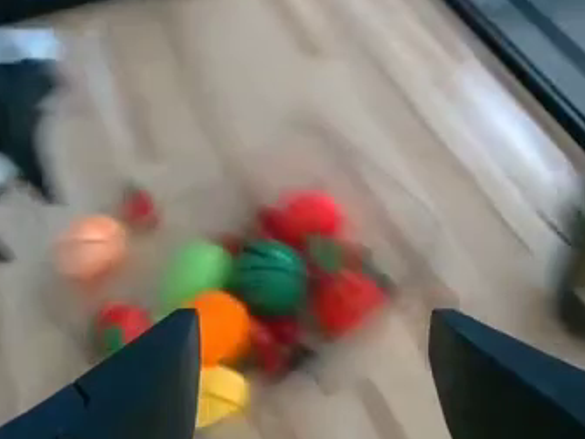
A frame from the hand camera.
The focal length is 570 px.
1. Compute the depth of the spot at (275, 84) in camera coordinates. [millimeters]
644
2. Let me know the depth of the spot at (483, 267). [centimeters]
51.5
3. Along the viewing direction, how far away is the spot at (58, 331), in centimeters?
46.7
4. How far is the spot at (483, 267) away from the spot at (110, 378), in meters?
0.483
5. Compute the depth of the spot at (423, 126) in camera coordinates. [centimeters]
61.2
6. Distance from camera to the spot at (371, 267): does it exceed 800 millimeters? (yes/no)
No
